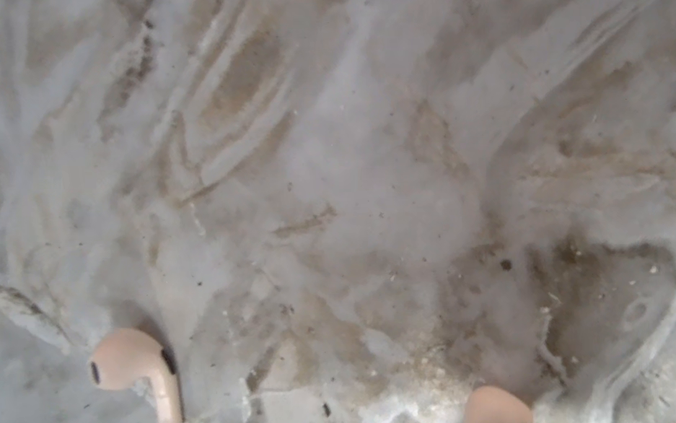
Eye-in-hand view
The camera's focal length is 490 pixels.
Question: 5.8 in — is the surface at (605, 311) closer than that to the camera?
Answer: Yep.

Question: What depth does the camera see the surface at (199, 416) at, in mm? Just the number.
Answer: 158

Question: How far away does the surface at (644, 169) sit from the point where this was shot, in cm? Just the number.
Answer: 9.4

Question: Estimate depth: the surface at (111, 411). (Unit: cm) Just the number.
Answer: 17.1

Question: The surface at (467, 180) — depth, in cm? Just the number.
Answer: 11.2

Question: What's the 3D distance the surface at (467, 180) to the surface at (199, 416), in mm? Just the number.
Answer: 106

